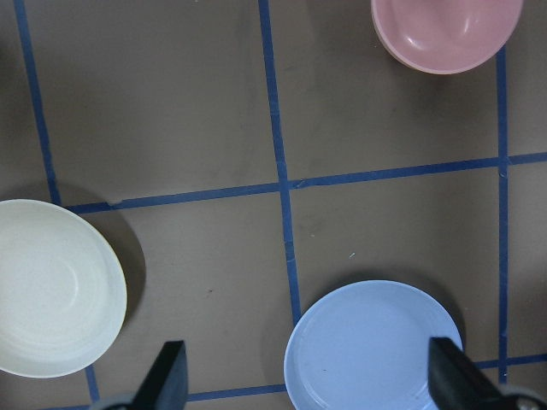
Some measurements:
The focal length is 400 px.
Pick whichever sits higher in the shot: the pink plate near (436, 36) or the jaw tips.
The pink plate near (436, 36).

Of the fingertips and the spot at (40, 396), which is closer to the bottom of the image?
The spot at (40, 396).

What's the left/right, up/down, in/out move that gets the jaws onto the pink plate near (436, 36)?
15.0 cm right; 20.6 cm up; 25.7 cm forward.

